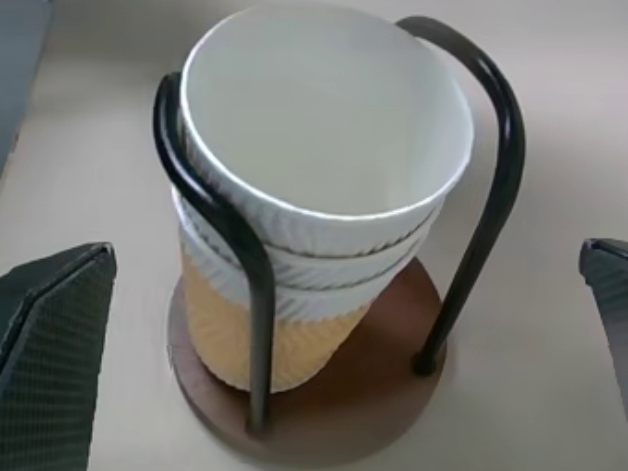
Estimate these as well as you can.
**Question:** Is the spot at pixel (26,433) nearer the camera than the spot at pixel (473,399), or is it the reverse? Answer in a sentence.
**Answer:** Of the spot at pixel (26,433) and the spot at pixel (473,399), the lower depth value goes to the spot at pixel (26,433).

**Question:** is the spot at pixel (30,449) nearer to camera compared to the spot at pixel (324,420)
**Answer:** Yes

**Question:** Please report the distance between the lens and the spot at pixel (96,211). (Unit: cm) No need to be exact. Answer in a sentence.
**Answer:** The camera's distance to the spot at pixel (96,211) comes out to 30 cm.

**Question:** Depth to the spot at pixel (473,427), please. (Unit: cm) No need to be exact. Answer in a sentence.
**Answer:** Seen from the camera, the spot at pixel (473,427) lies at a depth of 26 cm.

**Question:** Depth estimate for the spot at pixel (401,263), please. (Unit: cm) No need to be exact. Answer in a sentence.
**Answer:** The spot at pixel (401,263) lies at roughly 19 cm from the camera.

